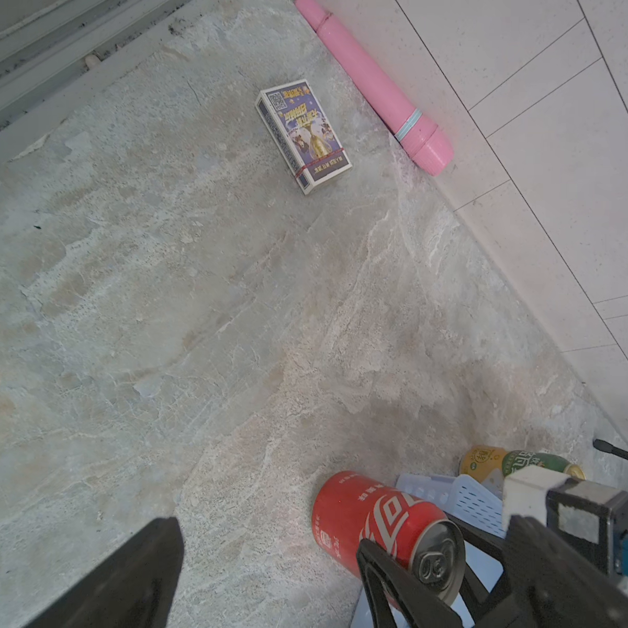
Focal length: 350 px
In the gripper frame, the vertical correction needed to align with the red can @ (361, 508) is 129 mm down.
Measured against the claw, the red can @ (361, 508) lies right.
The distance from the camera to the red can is 247 mm.
